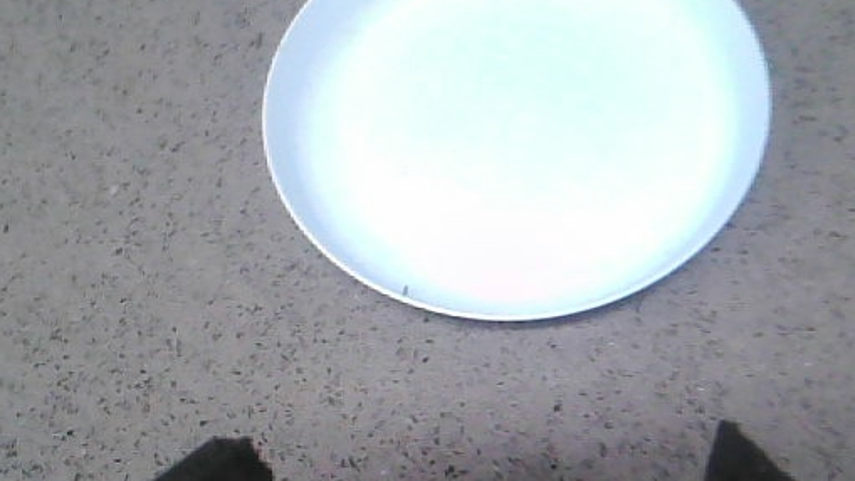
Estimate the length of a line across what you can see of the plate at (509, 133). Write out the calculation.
True size ≈ 18.2 cm
Edge pixels: (264, 134), (766, 134)
Apparent size = 766 − 264 = 502 px
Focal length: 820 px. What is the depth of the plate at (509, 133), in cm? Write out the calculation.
Distance = focal length × true size / apparent size = 820 × 18.2 / 502 = 29.7 cm
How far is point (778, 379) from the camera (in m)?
0.271
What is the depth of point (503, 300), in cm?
29.0
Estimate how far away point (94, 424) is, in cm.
28.6
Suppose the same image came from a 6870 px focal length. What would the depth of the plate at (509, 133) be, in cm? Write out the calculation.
Distance = focal length × true size / apparent size = 6870 × 18.2 / 502 = 249.1 cm
